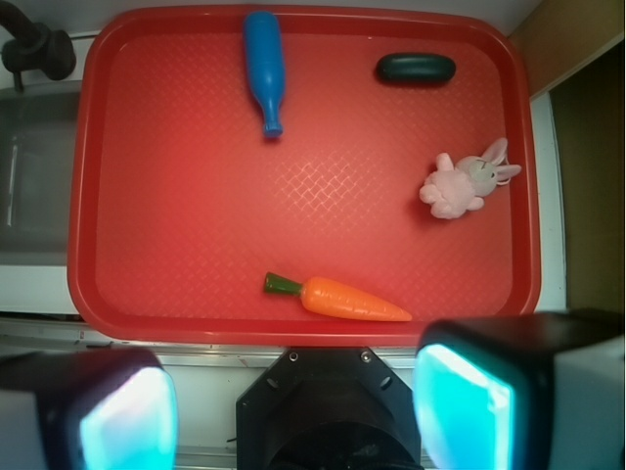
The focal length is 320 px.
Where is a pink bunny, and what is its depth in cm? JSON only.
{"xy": [461, 183], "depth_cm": 25.6}
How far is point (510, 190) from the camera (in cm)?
29.1
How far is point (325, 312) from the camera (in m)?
0.27
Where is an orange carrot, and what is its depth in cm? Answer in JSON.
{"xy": [347, 298], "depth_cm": 26.5}
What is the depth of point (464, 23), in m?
0.29
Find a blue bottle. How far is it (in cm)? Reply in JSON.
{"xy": [265, 67], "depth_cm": 27.3}
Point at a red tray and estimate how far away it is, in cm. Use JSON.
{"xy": [97, 196], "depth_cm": 28.4}
